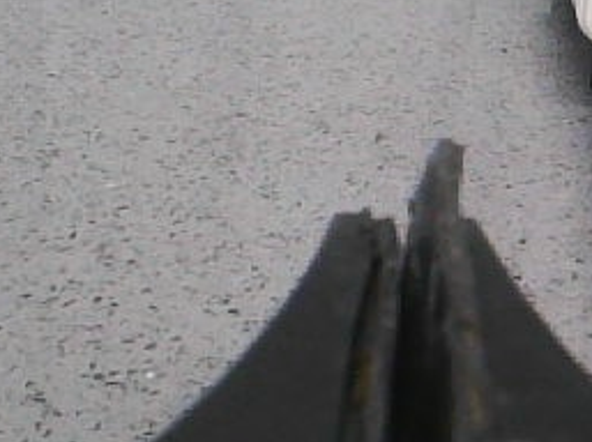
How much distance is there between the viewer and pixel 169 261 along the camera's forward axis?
0.30 meters

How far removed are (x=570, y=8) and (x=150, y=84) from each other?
0.738 ft

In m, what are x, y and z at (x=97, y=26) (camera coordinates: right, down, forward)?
(-0.077, -0.076, 0.443)

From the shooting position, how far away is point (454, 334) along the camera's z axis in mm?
95

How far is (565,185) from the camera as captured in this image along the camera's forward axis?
360 mm

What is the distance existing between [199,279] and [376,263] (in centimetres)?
18.6

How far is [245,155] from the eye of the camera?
36.0cm

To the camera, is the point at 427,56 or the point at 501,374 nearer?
the point at 501,374

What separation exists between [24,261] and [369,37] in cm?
20.7

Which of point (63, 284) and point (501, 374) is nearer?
point (501, 374)

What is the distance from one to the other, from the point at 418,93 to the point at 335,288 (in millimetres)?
314

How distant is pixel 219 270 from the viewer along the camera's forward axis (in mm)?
302

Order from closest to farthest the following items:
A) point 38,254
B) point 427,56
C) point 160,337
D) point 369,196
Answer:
point 160,337 < point 38,254 < point 369,196 < point 427,56

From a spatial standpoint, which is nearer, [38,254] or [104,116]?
[38,254]

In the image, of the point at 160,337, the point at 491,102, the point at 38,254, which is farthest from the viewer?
the point at 491,102

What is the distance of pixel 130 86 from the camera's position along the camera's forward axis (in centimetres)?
39.7

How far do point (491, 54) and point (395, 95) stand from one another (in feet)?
0.22

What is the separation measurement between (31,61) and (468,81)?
0.16 metres

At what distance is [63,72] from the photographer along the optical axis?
1.317 ft

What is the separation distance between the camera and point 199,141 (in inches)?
14.36

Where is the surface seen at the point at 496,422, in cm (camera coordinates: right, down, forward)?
(1.4, 1.4, 8.0)

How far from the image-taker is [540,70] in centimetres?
44.5

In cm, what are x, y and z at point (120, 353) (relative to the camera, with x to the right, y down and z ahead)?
(-3.9, 2.9, 26.9)
